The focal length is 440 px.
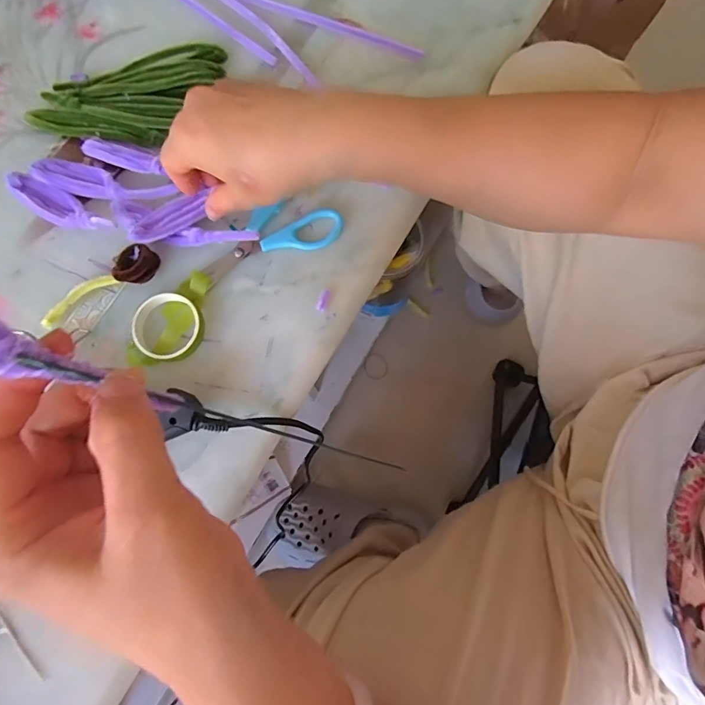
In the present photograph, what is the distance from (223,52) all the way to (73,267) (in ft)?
0.729

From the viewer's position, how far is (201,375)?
321mm

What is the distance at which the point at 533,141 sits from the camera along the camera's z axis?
0.841 feet

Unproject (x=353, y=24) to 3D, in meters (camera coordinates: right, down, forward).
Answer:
(0.001, -0.290, 0.385)

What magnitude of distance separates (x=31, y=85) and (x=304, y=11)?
0.805ft

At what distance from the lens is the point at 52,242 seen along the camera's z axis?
0.345 metres

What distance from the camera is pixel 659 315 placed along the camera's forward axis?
0.398 meters

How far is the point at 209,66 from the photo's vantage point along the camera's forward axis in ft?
1.192

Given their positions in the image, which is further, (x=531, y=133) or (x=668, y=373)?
(x=668, y=373)

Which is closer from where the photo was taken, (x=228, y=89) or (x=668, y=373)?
(x=228, y=89)

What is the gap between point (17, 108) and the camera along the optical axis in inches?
14.69

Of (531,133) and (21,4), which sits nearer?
(531,133)

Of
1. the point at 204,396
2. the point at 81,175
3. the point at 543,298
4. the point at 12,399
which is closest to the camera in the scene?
the point at 12,399

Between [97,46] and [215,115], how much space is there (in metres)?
0.246

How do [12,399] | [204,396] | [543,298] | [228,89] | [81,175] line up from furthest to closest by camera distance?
[543,298], [81,175], [204,396], [228,89], [12,399]

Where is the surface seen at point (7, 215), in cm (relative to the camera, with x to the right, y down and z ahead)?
(-27.9, -11.1, 35.0)

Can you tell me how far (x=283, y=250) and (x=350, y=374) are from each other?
1.146ft

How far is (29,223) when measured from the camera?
35.1cm

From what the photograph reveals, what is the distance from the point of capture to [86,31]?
1.282 feet

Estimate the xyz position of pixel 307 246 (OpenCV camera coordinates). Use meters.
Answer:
(-0.035, -0.082, 0.338)

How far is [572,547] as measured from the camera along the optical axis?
0.385 meters

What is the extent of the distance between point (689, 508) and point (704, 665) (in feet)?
0.321

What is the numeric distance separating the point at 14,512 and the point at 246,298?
217mm
